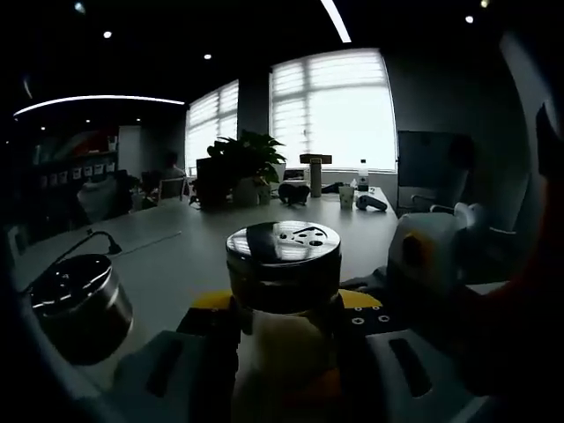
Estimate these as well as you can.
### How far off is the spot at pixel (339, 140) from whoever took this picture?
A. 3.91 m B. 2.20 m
B.

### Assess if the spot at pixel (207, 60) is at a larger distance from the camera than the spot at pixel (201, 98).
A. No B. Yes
A.

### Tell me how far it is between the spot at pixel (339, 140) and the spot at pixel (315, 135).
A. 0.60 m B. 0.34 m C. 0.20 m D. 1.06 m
B.

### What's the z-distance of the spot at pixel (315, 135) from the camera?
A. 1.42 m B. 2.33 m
B.

